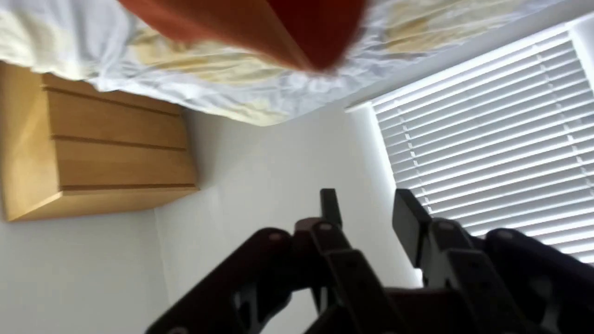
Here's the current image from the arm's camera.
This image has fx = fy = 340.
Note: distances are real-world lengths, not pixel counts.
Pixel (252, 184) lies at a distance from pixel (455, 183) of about 1.0 meters.
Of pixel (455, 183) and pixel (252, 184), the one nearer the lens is pixel (455, 183).
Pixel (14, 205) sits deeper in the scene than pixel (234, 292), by 1.5 meters.
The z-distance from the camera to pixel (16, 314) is 1.6 meters.
